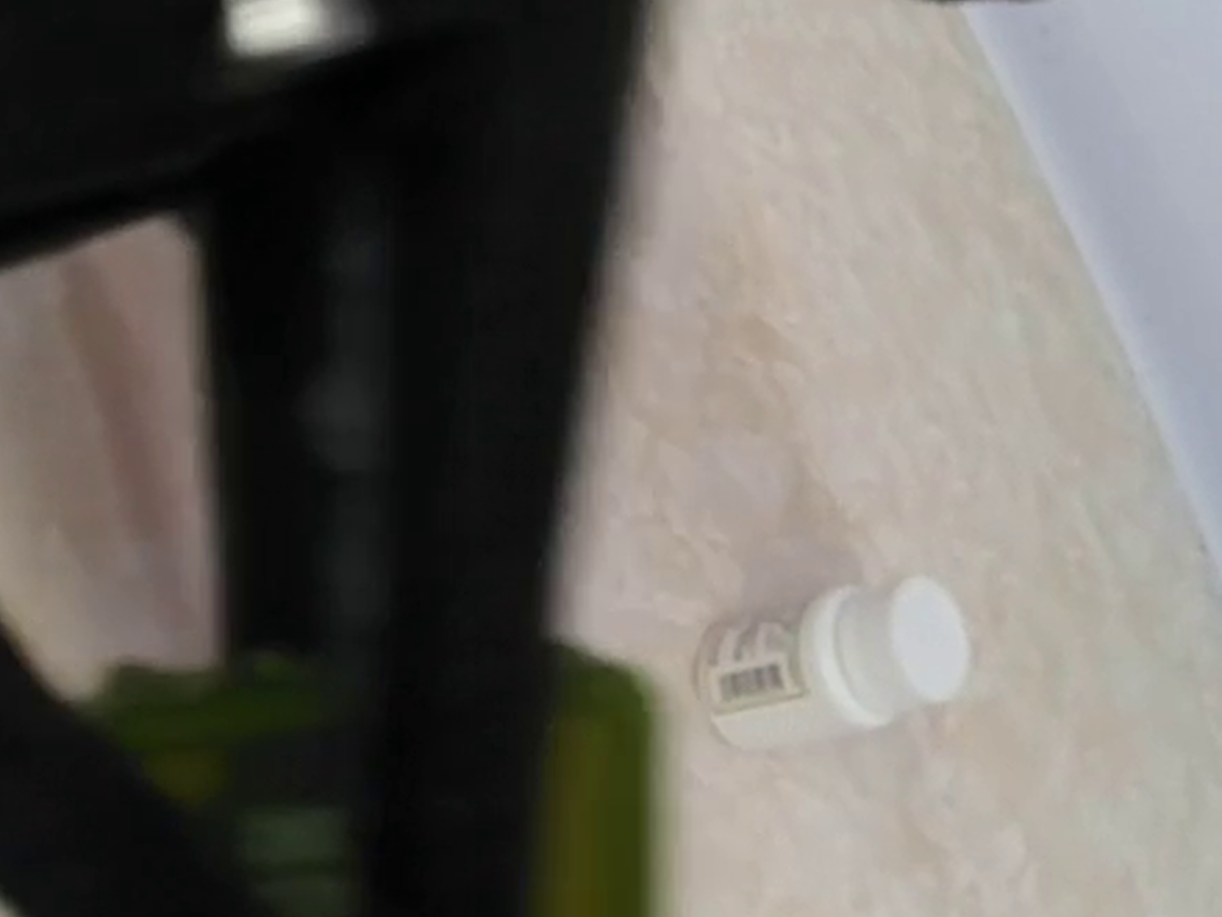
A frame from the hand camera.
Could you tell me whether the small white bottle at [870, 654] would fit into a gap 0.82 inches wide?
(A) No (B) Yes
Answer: A
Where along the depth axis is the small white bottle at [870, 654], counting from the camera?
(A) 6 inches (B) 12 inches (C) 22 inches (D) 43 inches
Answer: B
